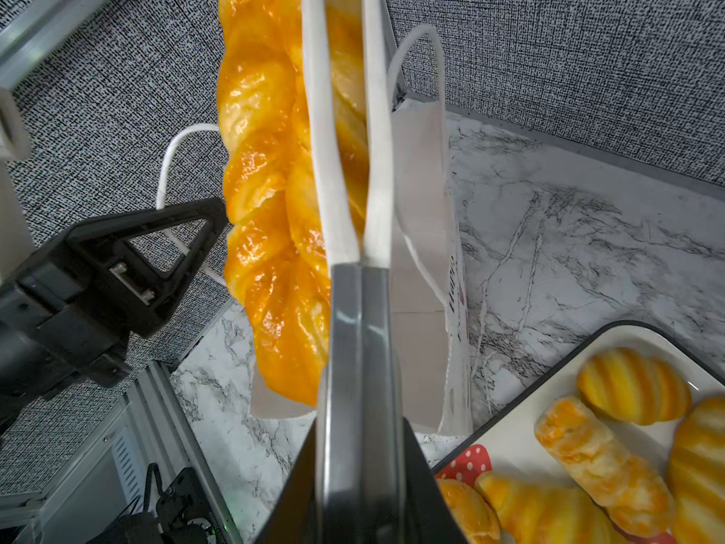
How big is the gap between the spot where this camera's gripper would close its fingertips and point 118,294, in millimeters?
157

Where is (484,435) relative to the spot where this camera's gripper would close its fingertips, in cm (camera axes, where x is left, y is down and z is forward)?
(-13.4, 12.7, 25.7)

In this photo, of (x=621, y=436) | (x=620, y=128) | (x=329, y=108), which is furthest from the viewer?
(x=620, y=128)

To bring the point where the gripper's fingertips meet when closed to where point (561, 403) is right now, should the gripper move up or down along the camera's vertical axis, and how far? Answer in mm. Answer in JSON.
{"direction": "down", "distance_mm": 78}

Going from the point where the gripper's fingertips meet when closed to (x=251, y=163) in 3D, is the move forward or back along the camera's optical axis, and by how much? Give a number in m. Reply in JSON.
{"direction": "forward", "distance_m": 0.022}

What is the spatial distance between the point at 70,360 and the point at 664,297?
1.754 ft

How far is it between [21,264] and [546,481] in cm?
45.8

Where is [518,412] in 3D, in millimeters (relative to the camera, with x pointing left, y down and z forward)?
(-180, 151, 351)

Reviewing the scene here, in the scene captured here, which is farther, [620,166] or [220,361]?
[220,361]

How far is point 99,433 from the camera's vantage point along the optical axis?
22.86 inches

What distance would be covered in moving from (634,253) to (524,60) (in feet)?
0.980

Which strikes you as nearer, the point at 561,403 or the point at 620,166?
the point at 561,403

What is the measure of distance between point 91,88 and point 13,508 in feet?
2.197

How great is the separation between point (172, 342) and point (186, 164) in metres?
0.335

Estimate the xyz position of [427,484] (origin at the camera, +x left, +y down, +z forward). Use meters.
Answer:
(-0.014, 0.041, 0.064)

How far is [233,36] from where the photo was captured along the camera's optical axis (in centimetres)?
12.6

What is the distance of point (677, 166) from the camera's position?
0.409 m

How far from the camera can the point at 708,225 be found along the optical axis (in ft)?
1.186

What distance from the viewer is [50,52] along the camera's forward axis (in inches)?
12.52

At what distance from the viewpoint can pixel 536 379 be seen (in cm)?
36.7

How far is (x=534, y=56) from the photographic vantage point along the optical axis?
1.412 feet

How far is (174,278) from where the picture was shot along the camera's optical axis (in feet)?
0.614

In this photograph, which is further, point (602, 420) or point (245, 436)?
point (245, 436)

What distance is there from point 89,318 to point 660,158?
636 mm

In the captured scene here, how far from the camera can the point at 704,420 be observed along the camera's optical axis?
0.283m

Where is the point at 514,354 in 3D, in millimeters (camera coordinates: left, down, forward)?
(-193, 97, 386)

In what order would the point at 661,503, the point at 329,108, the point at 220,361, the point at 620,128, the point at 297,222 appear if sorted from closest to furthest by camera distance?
the point at 329,108, the point at 297,222, the point at 661,503, the point at 620,128, the point at 220,361
